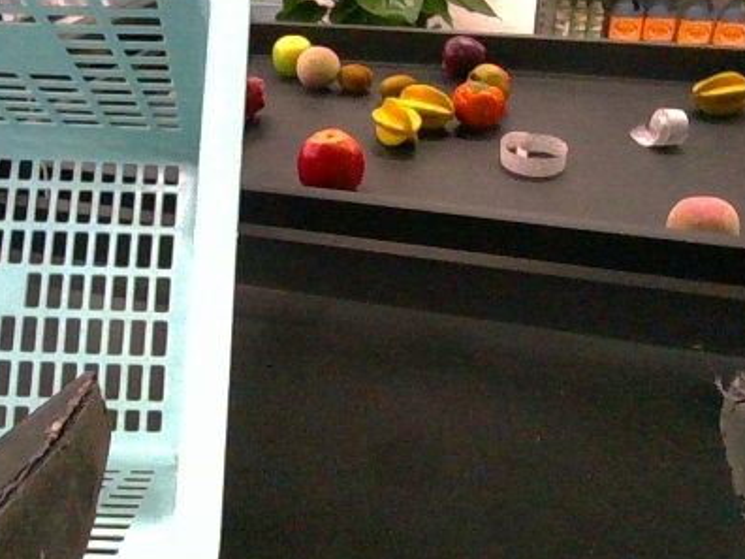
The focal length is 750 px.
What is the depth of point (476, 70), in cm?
131.8
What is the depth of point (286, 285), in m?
0.843
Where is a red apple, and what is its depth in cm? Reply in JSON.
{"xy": [330, 162], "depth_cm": 103.5}
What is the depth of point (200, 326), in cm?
26.1
